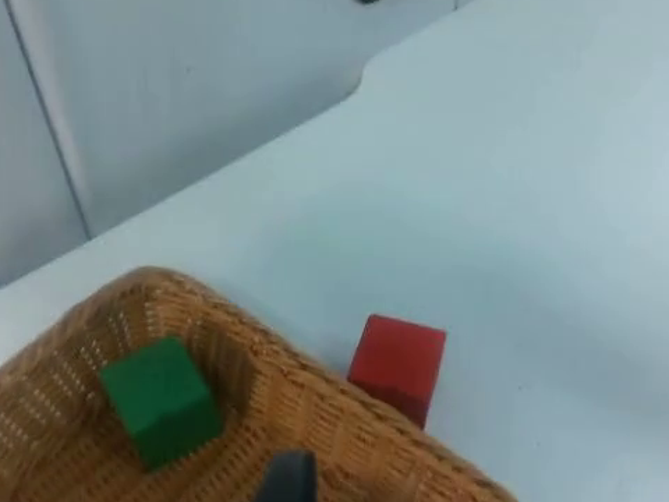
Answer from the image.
point-to-point distance the basket at column 435, row 483–the green cube at column 163, row 402 = 15.2 centimeters.
deeper of the green cube at column 163, row 402 and the surface at column 368, row 98 = The surface at column 368, row 98.
distance camera to the red cube at column 396, row 363 = 49.5 centimeters.
nearest to cam (the surface at column 151, row 194|the surface at column 75, row 488) = The surface at column 75, row 488.
Euclidean the surface at column 68, row 170–the red cube at column 396, row 363 = 28.4 centimeters.
direct distance the surface at column 368, row 98–the surface at column 151, row 194 = 20.1 centimeters.
